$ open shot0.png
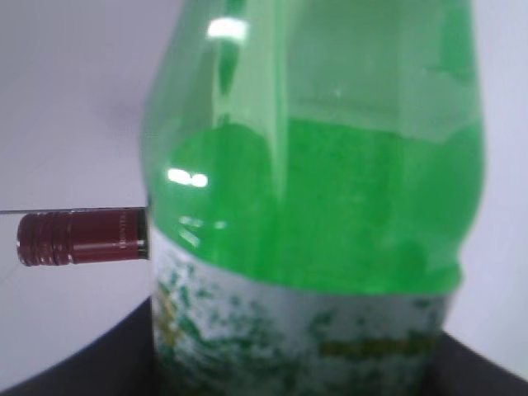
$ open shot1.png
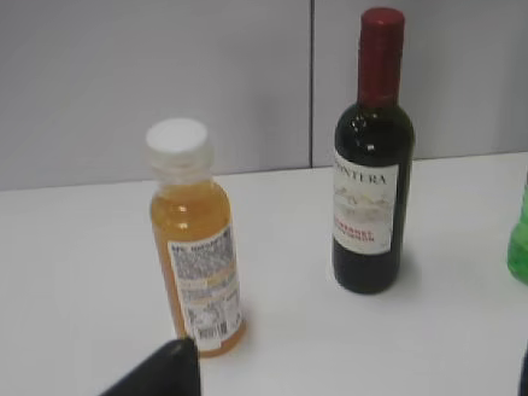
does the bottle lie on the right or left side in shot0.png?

left

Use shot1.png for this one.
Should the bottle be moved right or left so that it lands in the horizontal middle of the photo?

left

